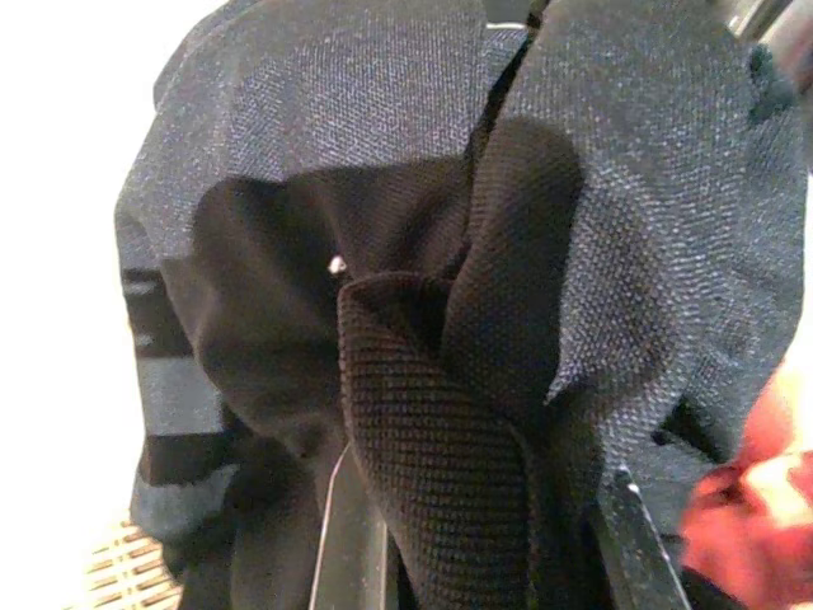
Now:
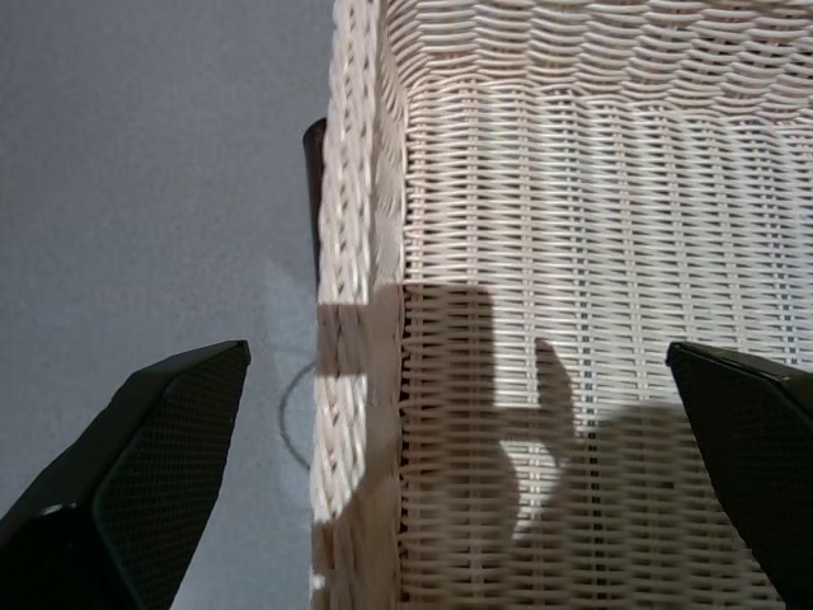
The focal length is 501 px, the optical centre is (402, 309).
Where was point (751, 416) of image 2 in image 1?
on the gripper
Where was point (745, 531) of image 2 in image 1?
on the gripper
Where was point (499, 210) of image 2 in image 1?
out of view
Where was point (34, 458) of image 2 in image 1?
out of view
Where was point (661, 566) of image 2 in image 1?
out of view
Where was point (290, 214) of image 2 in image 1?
out of view
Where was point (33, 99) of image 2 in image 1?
out of view
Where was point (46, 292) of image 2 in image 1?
out of view
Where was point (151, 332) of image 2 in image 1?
out of view
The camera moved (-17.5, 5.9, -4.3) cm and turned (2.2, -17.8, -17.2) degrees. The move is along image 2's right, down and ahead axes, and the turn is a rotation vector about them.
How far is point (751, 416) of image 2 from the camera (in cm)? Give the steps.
Match in image 1: it moves with the camera, so can't triangulate
Estimated depth ≈ 8.3 cm
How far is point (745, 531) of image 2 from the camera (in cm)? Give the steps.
Match in image 1: it moves with the camera, so can't triangulate
Estimated depth ≈ 8.6 cm
